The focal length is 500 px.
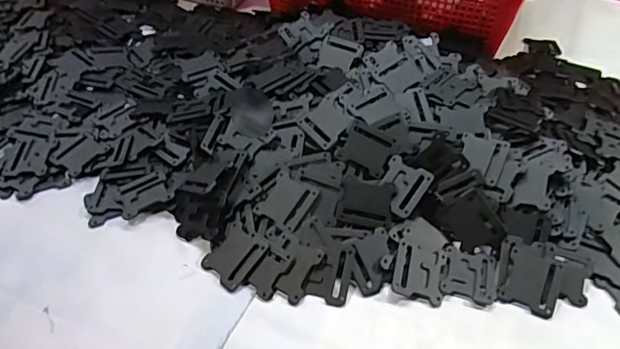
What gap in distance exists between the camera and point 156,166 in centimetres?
50.9

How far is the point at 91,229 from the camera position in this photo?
0.47 metres

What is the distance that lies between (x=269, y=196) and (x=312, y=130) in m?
0.09

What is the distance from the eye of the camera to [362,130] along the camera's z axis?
0.48 m

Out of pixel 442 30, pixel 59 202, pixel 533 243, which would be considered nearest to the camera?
pixel 533 243

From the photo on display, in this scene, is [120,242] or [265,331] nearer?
[265,331]

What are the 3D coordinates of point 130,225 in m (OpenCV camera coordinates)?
(-0.168, 0.048, 0.469)

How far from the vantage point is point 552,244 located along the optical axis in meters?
0.44

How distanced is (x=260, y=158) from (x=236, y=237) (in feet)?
0.28

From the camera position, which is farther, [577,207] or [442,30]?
[442,30]

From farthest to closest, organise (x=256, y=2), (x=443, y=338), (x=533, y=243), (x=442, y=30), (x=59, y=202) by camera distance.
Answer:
(x=256, y=2), (x=442, y=30), (x=59, y=202), (x=533, y=243), (x=443, y=338)

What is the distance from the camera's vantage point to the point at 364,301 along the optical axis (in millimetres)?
418

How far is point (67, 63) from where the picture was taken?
0.64 meters

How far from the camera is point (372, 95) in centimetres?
51.5

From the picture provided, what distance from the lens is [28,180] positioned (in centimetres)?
50.4

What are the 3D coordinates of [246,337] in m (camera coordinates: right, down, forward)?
(-0.050, 0.128, 0.392)

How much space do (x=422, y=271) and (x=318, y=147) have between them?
0.501 feet

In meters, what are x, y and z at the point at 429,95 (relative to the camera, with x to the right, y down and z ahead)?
(0.124, -0.082, 0.516)

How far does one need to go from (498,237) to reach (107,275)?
0.34 metres

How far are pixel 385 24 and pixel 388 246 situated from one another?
0.996ft

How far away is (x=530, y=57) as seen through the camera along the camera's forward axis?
0.69m

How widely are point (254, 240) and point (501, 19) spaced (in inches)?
16.26

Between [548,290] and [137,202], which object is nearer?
[548,290]
